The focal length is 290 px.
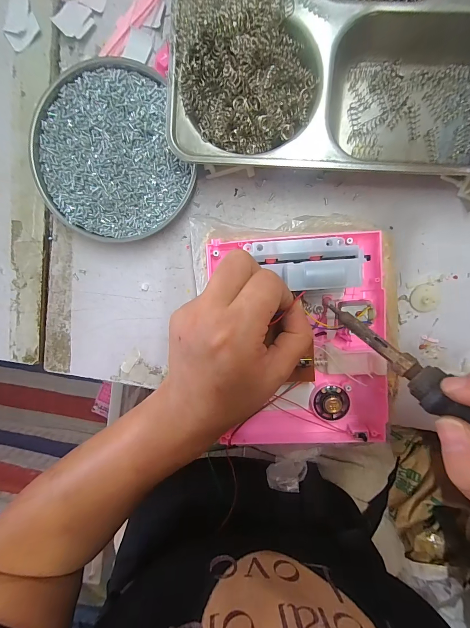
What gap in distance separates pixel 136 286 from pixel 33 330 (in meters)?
0.11

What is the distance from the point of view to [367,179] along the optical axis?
249 millimetres

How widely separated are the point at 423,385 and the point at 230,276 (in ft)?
0.39

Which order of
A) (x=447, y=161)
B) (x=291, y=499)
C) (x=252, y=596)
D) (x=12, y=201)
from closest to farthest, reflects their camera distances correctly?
(x=252, y=596), (x=447, y=161), (x=12, y=201), (x=291, y=499)

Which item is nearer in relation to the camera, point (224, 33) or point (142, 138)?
point (224, 33)

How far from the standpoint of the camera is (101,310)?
0.28m

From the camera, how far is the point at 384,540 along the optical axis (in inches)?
13.71

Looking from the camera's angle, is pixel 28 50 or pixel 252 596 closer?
pixel 252 596

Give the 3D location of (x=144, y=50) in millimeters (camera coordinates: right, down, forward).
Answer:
(-74, -217, 241)

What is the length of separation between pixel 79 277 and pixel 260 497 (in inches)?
10.90

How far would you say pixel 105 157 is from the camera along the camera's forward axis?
244 millimetres

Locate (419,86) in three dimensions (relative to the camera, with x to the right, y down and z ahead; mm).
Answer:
(147, -181, 232)

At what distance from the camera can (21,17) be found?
239 millimetres

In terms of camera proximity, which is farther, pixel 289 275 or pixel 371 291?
pixel 371 291

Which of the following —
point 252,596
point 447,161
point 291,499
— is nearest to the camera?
point 252,596

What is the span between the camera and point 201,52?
8.07 inches

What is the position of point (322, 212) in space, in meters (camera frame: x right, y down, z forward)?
(0.076, -0.089, 0.255)

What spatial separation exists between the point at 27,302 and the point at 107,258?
0.09 metres

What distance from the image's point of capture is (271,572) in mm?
204

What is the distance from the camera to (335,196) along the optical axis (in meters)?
0.25

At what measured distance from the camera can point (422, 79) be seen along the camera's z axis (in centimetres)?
23.2

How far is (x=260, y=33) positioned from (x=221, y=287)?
0.18 metres

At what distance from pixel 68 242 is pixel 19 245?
43 millimetres
